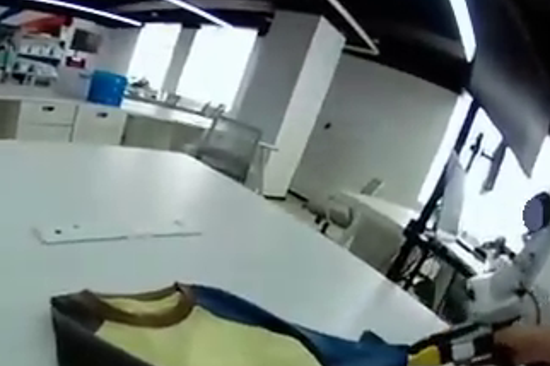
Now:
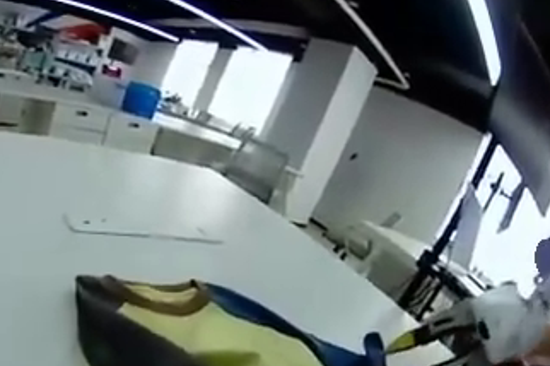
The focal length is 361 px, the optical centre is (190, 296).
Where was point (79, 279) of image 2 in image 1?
[54, 301]
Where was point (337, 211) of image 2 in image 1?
[315, 181]
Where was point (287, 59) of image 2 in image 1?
[253, 33]
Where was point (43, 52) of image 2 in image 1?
[5, 49]
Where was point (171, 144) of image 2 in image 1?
[141, 130]
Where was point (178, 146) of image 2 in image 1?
[148, 132]
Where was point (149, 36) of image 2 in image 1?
[111, 23]
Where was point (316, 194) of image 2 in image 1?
[292, 166]
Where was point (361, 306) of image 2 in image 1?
[351, 288]
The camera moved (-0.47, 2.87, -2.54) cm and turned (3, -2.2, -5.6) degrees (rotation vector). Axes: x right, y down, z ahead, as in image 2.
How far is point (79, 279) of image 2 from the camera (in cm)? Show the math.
Same point in image 1: (54, 301)
Lens distortion: too large to triangulate
Depth by eye ≈ 37.0 cm
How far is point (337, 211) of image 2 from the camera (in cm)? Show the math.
Same point in image 1: (315, 181)
Lens distortion: too large to triangulate
Depth by eye ≈ 509.5 cm
